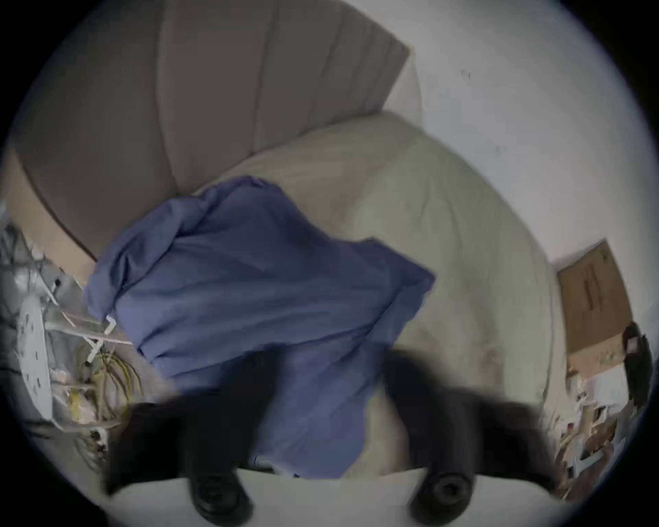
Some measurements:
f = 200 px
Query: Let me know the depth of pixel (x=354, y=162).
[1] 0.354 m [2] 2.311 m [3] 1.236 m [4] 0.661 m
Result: 1
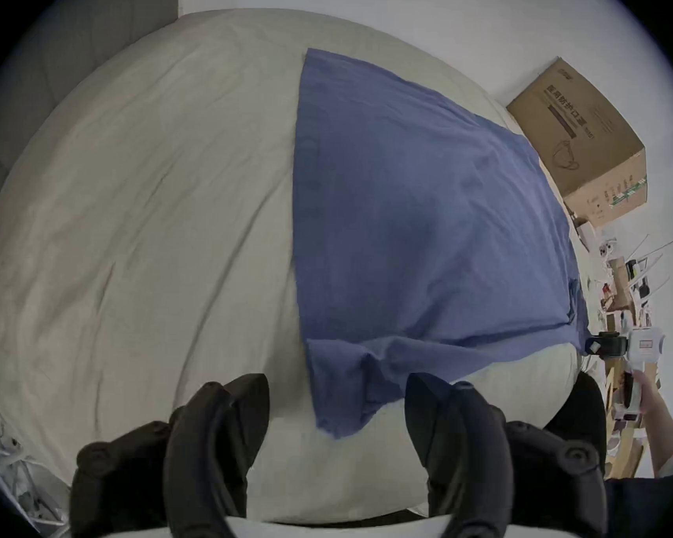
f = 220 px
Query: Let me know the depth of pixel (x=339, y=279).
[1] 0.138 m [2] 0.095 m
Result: 1
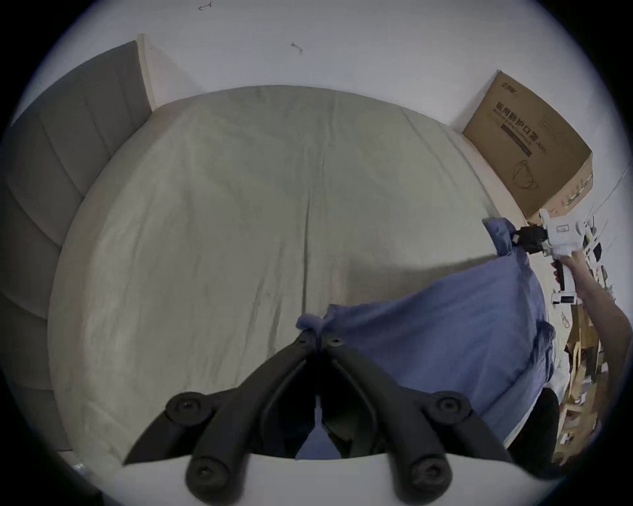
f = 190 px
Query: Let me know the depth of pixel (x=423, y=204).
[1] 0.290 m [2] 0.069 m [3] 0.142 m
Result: 1
